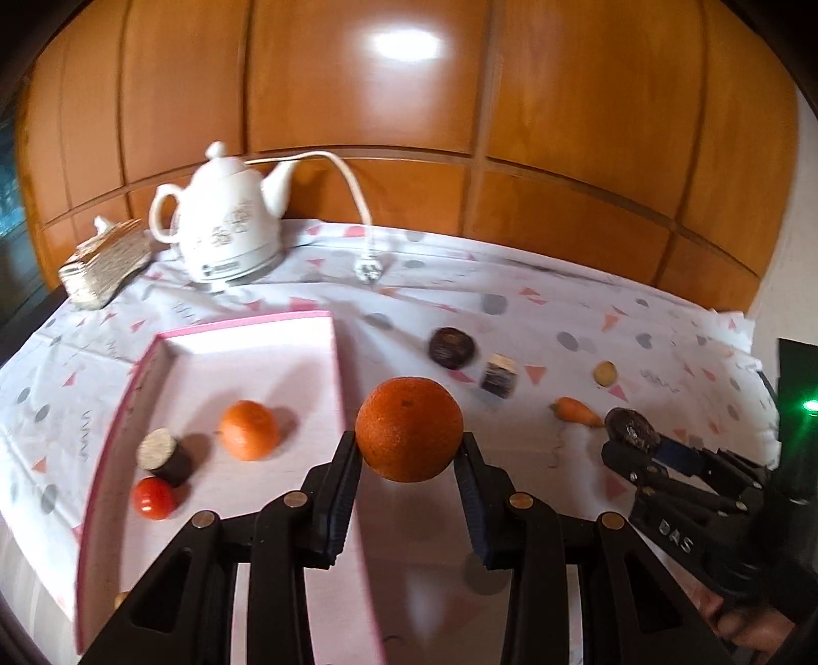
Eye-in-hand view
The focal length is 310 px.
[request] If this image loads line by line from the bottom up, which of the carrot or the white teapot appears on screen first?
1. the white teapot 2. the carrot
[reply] 2. the carrot
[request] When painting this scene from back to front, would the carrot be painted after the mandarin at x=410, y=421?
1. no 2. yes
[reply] 1. no
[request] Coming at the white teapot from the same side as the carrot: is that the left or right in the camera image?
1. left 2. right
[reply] 2. right
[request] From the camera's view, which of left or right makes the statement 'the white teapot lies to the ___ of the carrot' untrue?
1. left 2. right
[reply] 2. right
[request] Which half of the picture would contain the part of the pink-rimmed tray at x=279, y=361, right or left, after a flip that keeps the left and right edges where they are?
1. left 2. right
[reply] 1. left
